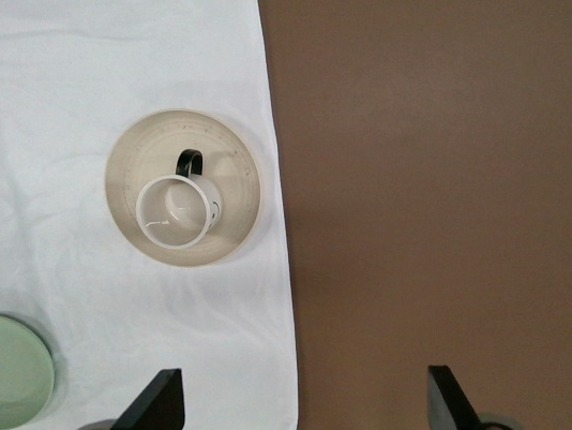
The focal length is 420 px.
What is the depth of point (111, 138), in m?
0.598
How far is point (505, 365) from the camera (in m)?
0.656
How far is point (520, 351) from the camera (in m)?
0.651
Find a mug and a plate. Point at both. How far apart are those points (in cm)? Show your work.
Mug: pixel (177, 211), depth ≈ 59.8 cm
Plate: pixel (236, 179), depth ≈ 60.1 cm
Difference across the image ≈ 9.7 cm
Depth difference = 60.1 - 59.8 = 0.3 cm
Total distance = √(difference across the image² + depth difference²) = √(9.7² + 0.3²) = 9.7 cm
